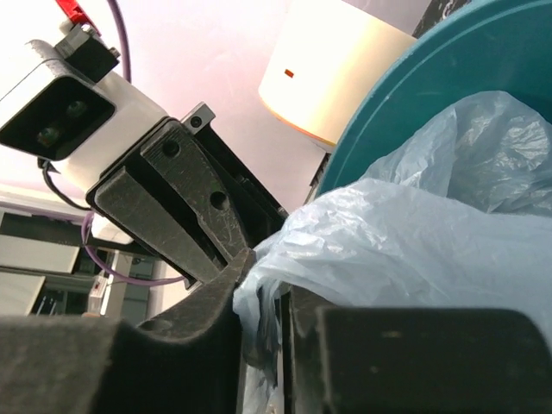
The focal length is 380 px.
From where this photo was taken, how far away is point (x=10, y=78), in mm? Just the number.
152
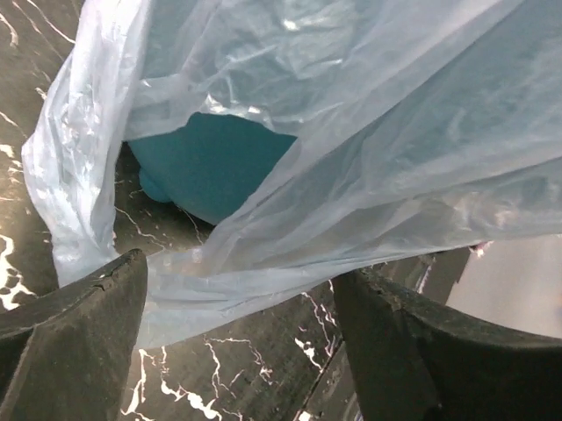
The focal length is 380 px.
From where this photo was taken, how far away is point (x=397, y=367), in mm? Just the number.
93
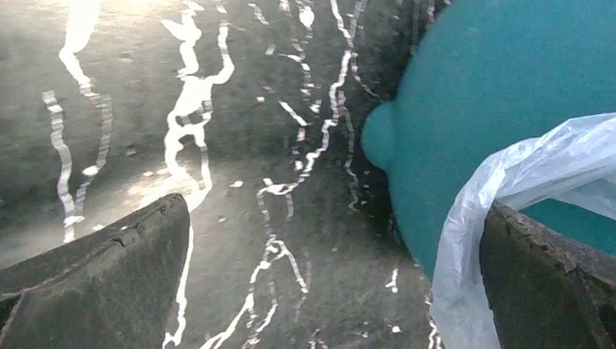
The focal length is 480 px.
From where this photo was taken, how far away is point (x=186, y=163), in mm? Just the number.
207
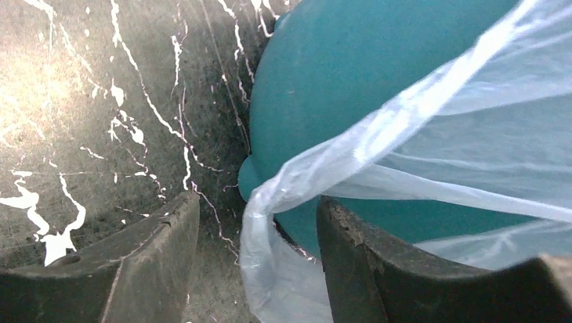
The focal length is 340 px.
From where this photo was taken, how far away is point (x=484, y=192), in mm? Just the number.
123
